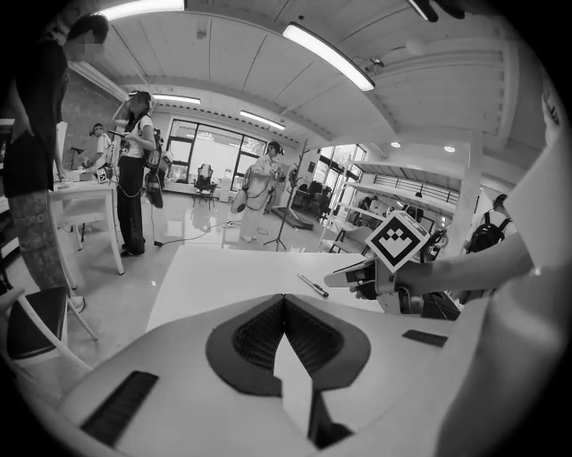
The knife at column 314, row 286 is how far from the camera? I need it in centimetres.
35 centimetres
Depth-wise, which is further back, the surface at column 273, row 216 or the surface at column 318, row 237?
the surface at column 273, row 216
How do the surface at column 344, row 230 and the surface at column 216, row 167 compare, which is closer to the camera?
the surface at column 344, row 230
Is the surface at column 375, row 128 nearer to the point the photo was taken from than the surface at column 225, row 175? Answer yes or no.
yes
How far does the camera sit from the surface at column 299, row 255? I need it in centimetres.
50 centimetres
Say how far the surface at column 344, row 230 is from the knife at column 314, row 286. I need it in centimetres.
196 centimetres
